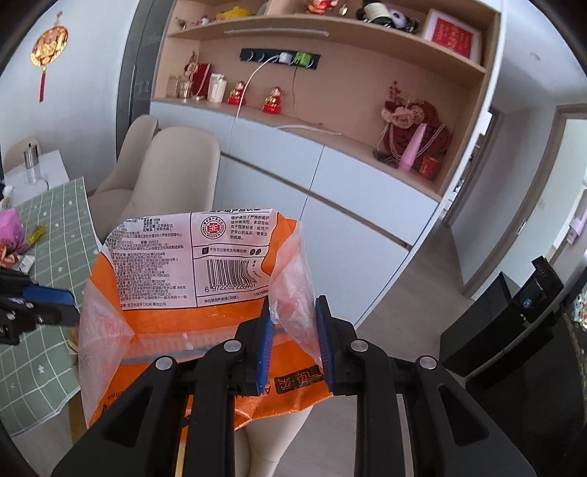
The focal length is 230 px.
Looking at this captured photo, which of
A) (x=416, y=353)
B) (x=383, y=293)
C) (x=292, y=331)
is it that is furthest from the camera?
(x=416, y=353)

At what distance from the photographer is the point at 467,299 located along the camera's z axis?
185.3 centimetres

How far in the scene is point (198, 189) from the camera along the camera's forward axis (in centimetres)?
81.5

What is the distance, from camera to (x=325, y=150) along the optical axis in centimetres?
70.0

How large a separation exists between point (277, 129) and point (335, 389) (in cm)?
83.6

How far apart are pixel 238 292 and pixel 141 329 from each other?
58 mm

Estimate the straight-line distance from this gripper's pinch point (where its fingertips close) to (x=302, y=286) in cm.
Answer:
2.7

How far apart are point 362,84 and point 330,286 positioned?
896 mm

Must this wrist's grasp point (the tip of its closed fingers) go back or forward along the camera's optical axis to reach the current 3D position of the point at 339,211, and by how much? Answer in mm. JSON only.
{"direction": "forward", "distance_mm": 649}

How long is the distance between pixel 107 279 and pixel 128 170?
1272 mm

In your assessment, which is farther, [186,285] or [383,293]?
[383,293]

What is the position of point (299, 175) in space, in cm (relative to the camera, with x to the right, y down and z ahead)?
(1.9, -25.8, 79.4)

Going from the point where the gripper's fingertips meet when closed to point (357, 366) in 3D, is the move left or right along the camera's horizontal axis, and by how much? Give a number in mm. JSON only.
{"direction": "right", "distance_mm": 21}

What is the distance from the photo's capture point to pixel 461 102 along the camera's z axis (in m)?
0.577

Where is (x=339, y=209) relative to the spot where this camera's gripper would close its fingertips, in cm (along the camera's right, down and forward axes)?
(15.9, -16.8, 64.8)

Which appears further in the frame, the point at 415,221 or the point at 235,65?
the point at 235,65

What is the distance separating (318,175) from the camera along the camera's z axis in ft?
2.485

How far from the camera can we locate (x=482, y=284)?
68.42 inches

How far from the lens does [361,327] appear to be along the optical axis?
1.358 m

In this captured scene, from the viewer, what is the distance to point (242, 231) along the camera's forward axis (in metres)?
0.123

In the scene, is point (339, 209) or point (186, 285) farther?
point (339, 209)

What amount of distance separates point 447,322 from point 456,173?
1.592 m

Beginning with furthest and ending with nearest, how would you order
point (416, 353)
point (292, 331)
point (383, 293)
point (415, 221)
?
point (416, 353)
point (383, 293)
point (415, 221)
point (292, 331)

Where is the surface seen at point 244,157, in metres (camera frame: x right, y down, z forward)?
(-0.205, -0.372, 0.877)

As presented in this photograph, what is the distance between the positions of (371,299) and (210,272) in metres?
0.857

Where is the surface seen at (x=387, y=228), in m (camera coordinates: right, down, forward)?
(0.316, -0.062, 0.714)

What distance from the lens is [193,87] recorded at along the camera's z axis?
1.083 m
